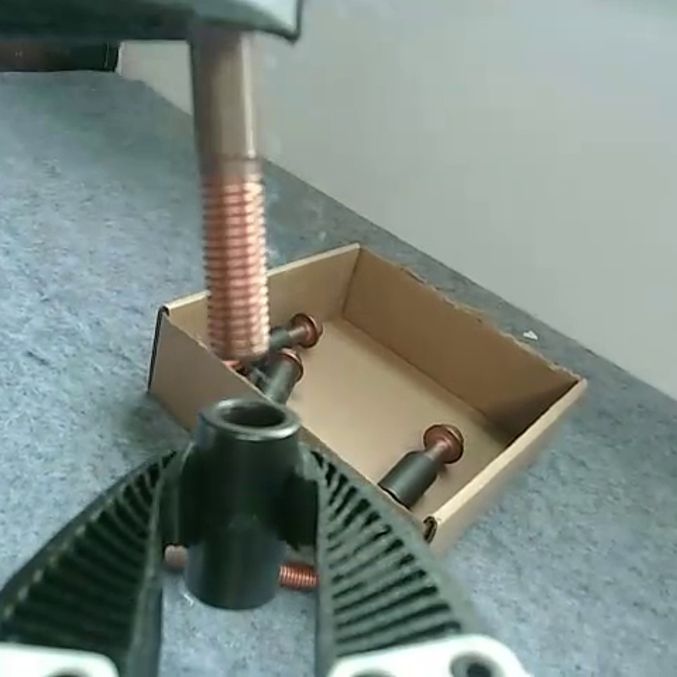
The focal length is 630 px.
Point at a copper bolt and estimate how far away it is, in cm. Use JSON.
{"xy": [222, 50], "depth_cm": 8.7}
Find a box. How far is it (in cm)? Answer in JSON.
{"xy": [406, 360], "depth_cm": 38.3}
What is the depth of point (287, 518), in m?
0.11
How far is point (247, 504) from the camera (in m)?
0.11
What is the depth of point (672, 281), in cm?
40.9
